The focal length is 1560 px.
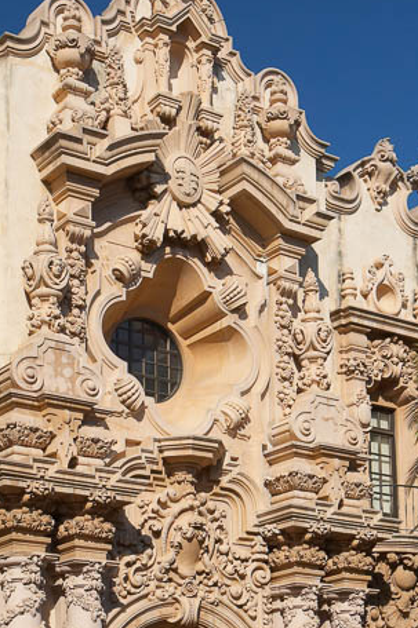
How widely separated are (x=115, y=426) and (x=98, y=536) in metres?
2.17

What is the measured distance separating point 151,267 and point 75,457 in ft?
12.7

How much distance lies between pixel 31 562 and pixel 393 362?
8.78 m

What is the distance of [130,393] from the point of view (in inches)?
890

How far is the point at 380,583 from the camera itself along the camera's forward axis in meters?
25.3

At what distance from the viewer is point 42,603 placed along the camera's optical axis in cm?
2019

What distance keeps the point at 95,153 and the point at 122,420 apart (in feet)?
12.8

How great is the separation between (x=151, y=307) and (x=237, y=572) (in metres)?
4.39

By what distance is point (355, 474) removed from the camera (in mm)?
24437

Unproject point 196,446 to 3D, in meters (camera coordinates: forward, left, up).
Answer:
(22.57, 0.18, -1.93)

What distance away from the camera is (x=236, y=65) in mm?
25958

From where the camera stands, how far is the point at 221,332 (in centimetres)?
2444

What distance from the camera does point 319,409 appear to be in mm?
24089

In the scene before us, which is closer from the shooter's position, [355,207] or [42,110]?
[42,110]

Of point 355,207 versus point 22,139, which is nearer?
point 22,139

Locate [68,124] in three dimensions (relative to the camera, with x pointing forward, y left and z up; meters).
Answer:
(22.79, 2.05, 2.76)

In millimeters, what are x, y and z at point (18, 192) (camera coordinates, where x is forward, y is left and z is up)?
(22504, 2745, 1760)

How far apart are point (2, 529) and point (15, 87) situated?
6.69m

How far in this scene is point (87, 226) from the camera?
22.5 m

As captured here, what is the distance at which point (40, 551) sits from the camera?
66.9 ft

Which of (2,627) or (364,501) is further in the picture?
(364,501)
